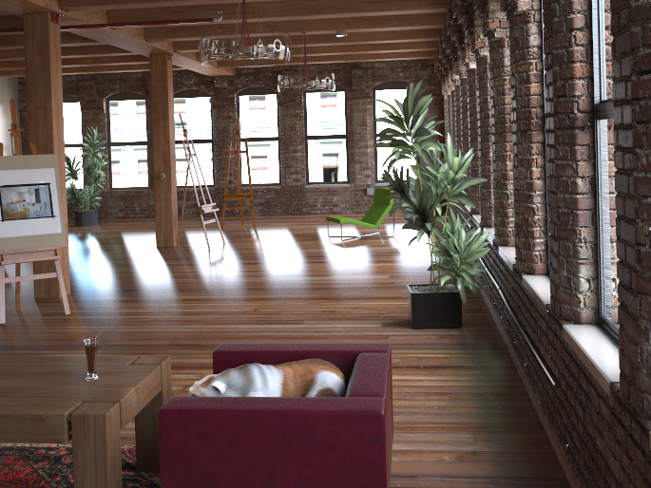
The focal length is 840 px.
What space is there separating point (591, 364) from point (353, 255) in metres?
8.37

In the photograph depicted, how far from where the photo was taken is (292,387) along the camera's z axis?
12.3 ft

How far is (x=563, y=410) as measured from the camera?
4229 mm

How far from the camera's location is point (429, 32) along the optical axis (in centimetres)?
1263

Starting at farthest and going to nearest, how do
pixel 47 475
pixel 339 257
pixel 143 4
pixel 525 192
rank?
1. pixel 339 257
2. pixel 143 4
3. pixel 525 192
4. pixel 47 475

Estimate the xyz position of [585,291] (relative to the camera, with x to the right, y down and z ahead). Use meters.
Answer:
(1.23, 0.22, 4.07)

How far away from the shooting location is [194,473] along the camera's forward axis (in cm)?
328

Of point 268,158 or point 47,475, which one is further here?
point 268,158

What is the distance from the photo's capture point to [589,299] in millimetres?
4062

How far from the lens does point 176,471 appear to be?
10.8 ft

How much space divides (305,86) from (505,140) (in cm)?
478

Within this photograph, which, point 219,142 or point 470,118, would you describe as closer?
point 470,118

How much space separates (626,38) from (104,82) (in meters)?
16.7

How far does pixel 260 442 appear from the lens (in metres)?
3.24

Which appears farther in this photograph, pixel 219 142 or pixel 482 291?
pixel 219 142

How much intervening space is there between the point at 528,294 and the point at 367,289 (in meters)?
3.95

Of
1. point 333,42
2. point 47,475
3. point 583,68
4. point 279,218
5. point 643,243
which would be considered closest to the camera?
point 643,243

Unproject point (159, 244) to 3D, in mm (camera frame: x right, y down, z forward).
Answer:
(-2660, 4, 13467)

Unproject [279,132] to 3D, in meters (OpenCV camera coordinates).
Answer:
(-0.98, -2.40, 17.99)

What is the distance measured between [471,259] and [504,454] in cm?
288

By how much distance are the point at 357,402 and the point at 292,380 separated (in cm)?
55

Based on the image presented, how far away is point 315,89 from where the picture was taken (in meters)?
11.9

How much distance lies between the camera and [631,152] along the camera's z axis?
8.85 ft
